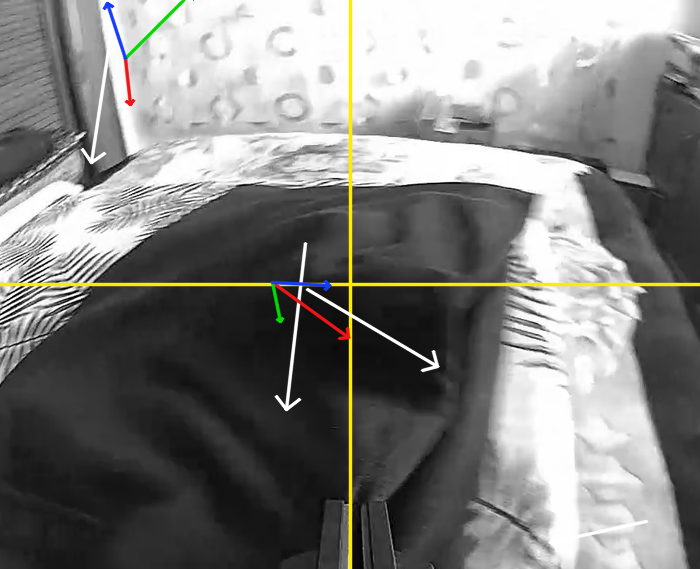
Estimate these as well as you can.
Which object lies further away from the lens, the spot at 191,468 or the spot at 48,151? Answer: The spot at 48,151.
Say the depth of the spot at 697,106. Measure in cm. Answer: Close to 124.3 centimeters.
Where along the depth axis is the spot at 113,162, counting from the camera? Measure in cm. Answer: The spot at 113,162 sits about 208.8 centimeters away.
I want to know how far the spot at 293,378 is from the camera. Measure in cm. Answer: Roughly 19.4 centimeters.
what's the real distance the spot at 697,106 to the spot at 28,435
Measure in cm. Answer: 178.5 centimeters or so.
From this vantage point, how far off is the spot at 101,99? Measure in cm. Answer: Depth: 193.5 centimeters.
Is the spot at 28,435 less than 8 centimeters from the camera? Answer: No.
